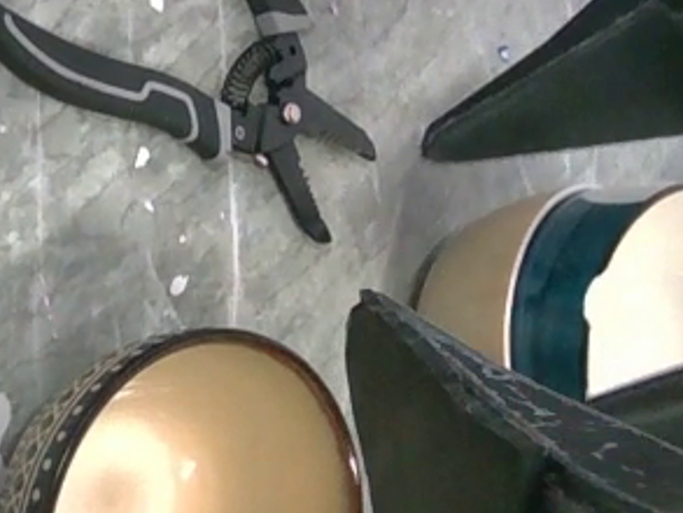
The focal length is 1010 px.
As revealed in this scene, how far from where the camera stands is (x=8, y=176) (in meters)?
0.286

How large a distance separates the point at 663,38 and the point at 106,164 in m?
0.161

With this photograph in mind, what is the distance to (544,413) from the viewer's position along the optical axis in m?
0.104

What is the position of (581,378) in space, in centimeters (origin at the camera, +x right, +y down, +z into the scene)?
(7.3, 3.8, 34.8)

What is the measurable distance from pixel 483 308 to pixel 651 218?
62 mm

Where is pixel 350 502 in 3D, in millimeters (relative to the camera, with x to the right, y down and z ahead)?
(1, 72, 308)

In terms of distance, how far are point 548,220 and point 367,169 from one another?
72 millimetres

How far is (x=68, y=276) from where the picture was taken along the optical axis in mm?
302

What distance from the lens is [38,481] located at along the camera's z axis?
23.3 cm

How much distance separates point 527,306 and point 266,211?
3.69 inches

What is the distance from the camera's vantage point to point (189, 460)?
31.5cm

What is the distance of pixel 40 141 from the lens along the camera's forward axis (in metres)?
0.295

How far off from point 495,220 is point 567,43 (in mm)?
144

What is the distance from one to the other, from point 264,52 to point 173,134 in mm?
54

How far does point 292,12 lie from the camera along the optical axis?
14.28 inches

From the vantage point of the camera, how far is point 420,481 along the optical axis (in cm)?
11.8

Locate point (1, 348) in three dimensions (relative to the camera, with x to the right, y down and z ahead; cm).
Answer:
(-9.9, 2.8, 28.5)

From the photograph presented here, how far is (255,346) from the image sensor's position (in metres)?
0.280
